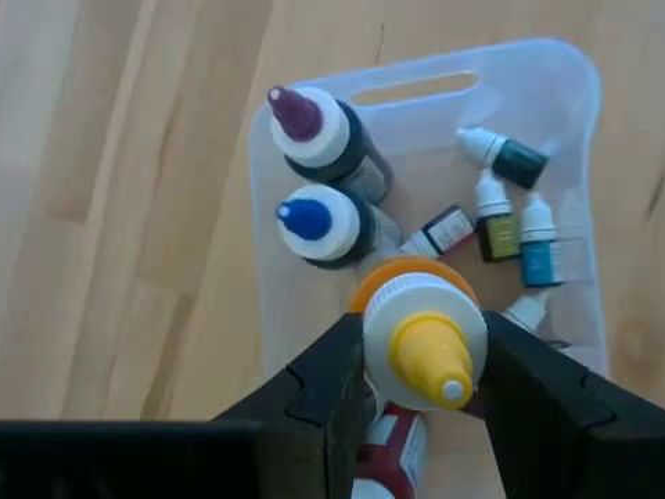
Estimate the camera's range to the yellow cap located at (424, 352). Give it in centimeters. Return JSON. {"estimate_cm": 8.1}
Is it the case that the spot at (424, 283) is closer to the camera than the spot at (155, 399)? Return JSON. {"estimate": true}
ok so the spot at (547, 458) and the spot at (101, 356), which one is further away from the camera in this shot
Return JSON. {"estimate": "spot at (101, 356)"}
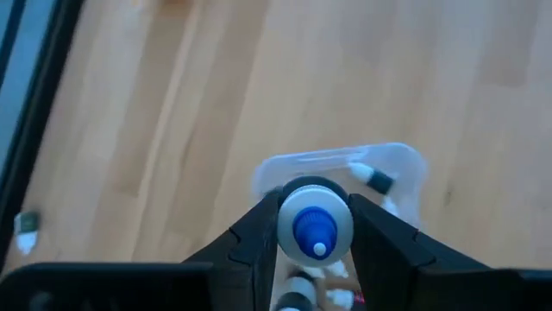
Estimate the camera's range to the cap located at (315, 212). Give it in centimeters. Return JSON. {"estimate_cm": 8.9}
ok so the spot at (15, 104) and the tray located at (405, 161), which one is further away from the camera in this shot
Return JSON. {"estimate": "spot at (15, 104)"}
